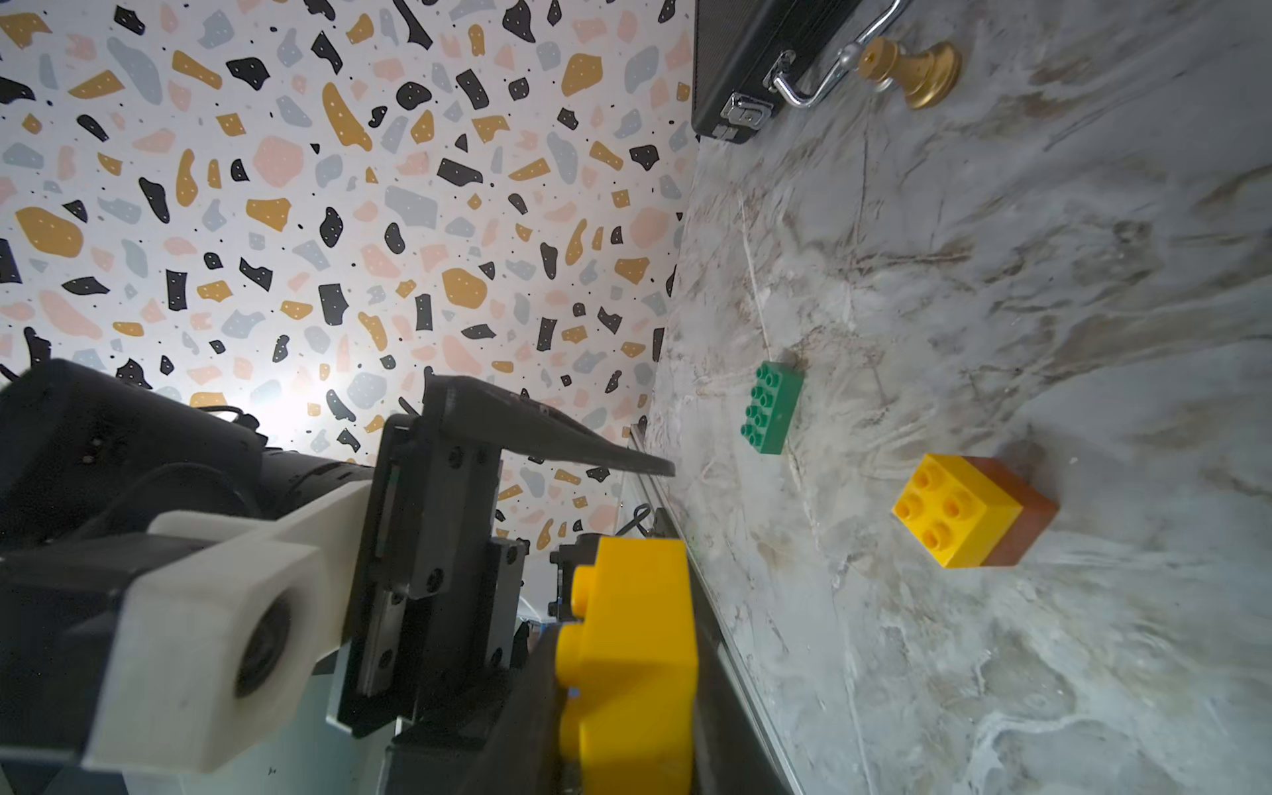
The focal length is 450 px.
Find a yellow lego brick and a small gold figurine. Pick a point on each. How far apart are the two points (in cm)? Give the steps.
Yellow lego brick: at (635, 660), depth ≈ 6.9 cm
Small gold figurine: at (907, 71), depth ≈ 23.5 cm
Difference across the image ≈ 24.7 cm
Depth difference = 23.5 - 6.9 = 16.6 cm
Total distance = √(difference across the image² + depth difference²) = √(24.7² + 16.6²) = 29.8 cm
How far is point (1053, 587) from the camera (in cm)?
17.7
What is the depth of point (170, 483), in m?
0.145
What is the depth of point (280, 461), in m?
0.199
